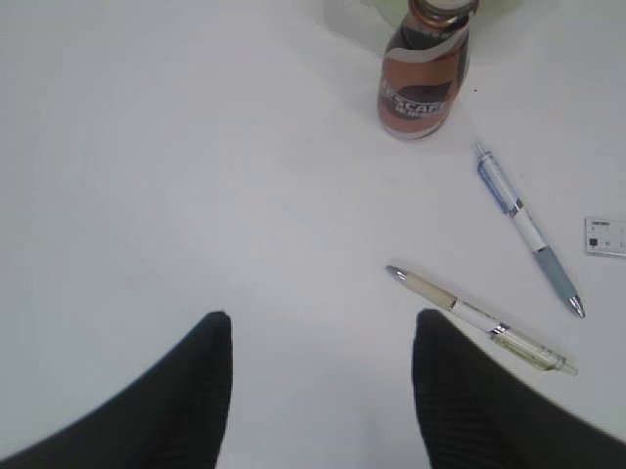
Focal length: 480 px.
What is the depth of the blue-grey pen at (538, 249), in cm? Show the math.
Actual span ≈ 14.7 cm
Opposite edges: (474, 146), (581, 317)
Span in the image = √((581 − 474)² + (317 − 146)²) = 202 px
Depth = focal length × actual span / span in the image = 480 × 14.7 / 202 = 34.9 cm
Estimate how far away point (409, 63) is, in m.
0.293
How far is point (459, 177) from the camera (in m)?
0.378
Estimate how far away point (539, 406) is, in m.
0.077
